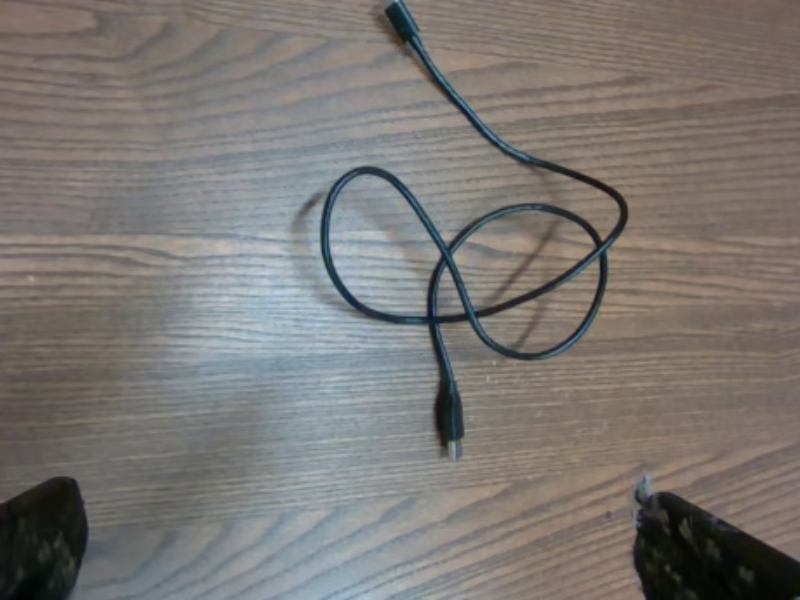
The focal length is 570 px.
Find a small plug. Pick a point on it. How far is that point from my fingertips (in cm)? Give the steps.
Where the fingertips would meet: at (363, 513), depth ≈ 9.5 cm
Small plug: at (449, 406), depth ≈ 35.3 cm
Forward = object depth − fingertip depth = 35.3 − 9.5 = 25.8 cm
Right of the fingertips ≈ 5.1 cm
Down from the fingertips ≈ 2.4 cm
Straight-line distance = √(forward² + right² + down²) = √(25.8² + 5.1² + 2.4²) = 26.4 cm
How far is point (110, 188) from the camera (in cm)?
30.5
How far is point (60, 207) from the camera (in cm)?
29.7
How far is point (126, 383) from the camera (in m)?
0.304
